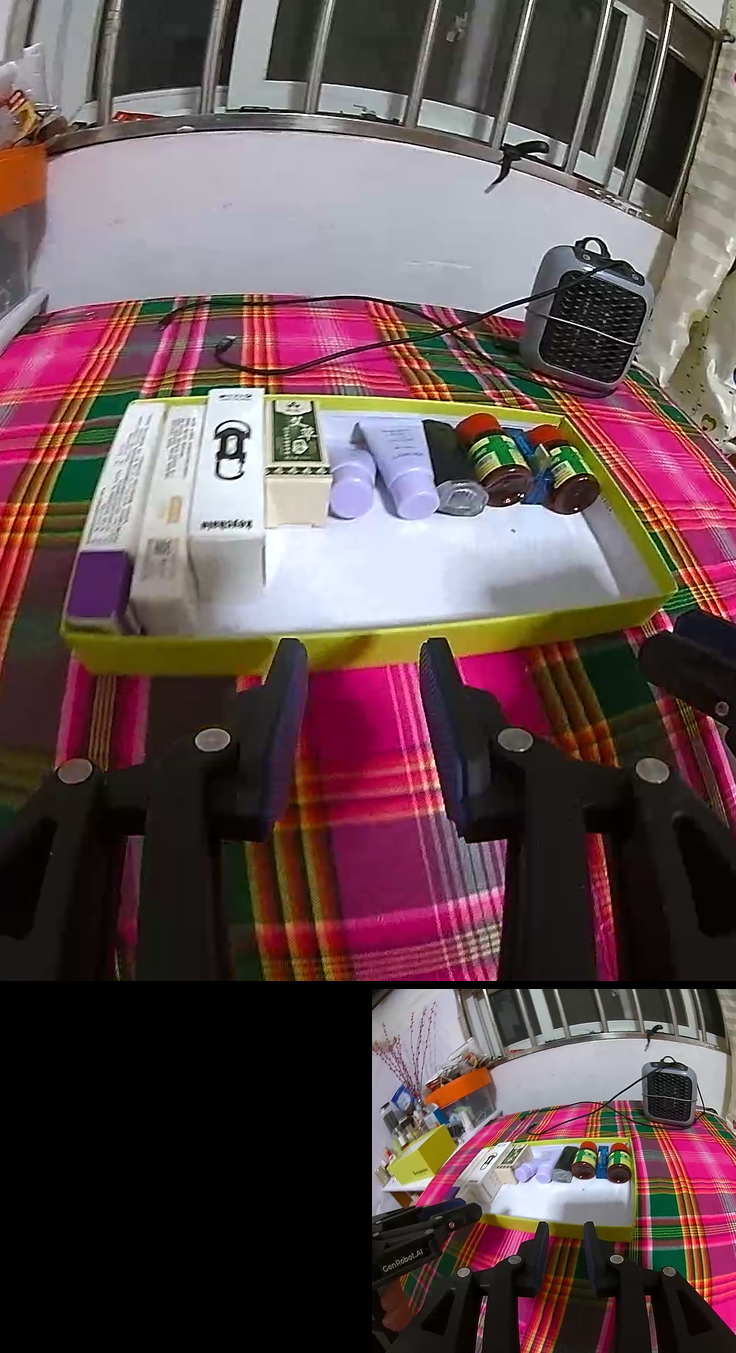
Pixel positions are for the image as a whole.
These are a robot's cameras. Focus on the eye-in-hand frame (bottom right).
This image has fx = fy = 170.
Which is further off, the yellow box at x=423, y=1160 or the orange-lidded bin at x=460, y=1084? The orange-lidded bin
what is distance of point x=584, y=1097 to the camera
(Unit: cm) About 64.0 centimeters
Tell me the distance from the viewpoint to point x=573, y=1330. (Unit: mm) About 101 millimeters
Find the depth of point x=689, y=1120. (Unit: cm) About 25.7 centimeters
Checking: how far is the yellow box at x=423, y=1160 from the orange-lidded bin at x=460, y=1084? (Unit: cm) About 29.4 centimeters
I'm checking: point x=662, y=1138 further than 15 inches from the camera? No
